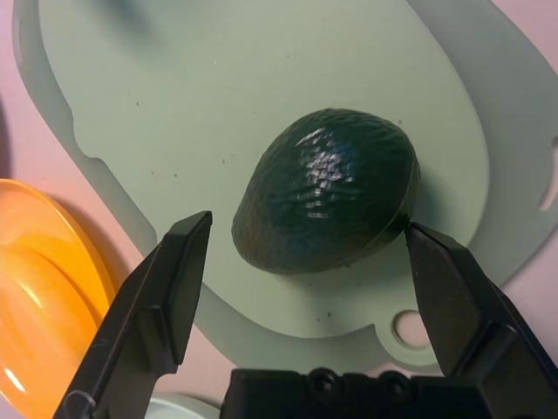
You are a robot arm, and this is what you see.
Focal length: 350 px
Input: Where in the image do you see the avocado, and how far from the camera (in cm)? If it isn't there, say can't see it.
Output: column 327, row 187, 12 cm
